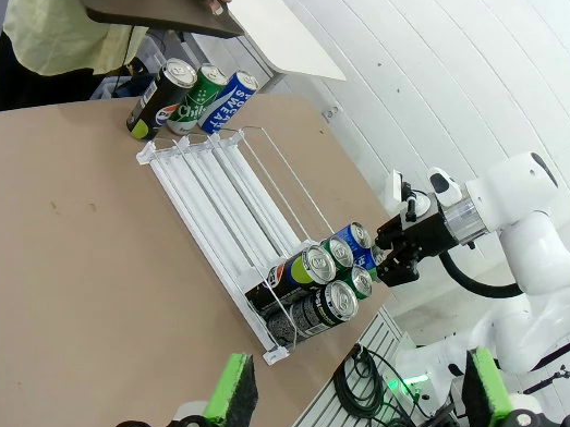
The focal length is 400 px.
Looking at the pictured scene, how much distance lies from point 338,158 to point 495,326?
61.0cm

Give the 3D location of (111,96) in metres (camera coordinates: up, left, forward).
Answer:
(0.543, 0.794, 1.646)

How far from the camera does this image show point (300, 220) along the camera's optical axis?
0.799 metres

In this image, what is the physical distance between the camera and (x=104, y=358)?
0.392 meters

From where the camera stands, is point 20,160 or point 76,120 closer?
point 20,160

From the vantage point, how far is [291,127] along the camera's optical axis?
0.986m

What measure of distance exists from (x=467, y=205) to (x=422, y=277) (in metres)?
1.678

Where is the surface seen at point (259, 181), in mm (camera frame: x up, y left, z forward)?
(63, 49, 772)

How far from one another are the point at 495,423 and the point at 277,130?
2.898 feet

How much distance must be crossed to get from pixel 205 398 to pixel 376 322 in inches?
27.22

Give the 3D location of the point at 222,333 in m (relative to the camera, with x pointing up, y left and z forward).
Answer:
(-0.165, 0.087, 0.524)

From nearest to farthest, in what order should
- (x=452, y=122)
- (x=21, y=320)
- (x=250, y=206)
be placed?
(x=21, y=320)
(x=250, y=206)
(x=452, y=122)

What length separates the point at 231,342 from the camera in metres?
0.528

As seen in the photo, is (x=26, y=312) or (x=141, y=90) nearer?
(x=26, y=312)

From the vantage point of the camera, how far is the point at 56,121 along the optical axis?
1.654ft

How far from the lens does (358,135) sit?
215.7 centimetres

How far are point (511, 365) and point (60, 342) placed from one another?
897 millimetres

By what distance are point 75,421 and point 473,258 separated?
1991mm

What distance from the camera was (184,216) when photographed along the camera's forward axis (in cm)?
58.0

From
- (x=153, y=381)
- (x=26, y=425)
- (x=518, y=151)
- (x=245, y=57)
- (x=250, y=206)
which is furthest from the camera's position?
(x=245, y=57)

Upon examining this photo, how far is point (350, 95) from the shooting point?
212.8cm

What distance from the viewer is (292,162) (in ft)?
2.931
